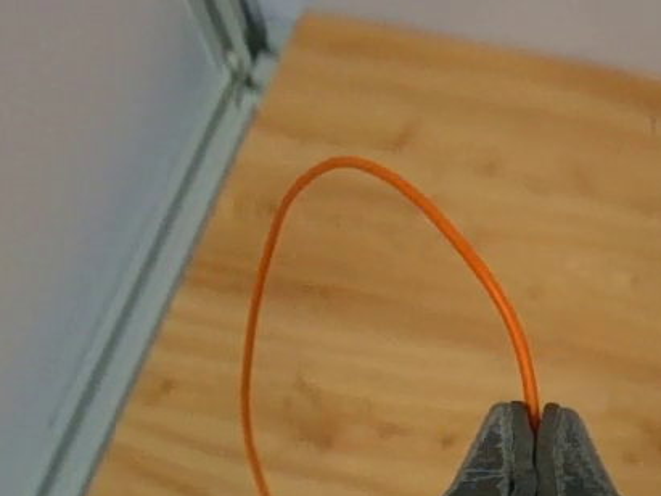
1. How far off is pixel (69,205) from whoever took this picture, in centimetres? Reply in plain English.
The camera sees pixel (69,205) at a depth of 62.0 centimetres.
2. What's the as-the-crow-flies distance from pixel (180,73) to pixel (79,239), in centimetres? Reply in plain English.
Going straight from pixel (180,73) to pixel (79,239) covers 13.7 centimetres.
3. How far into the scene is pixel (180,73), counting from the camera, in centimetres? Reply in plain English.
The estimated depth of pixel (180,73) from the camera is 70.7 centimetres.
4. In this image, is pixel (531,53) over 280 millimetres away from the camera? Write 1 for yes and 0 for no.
1
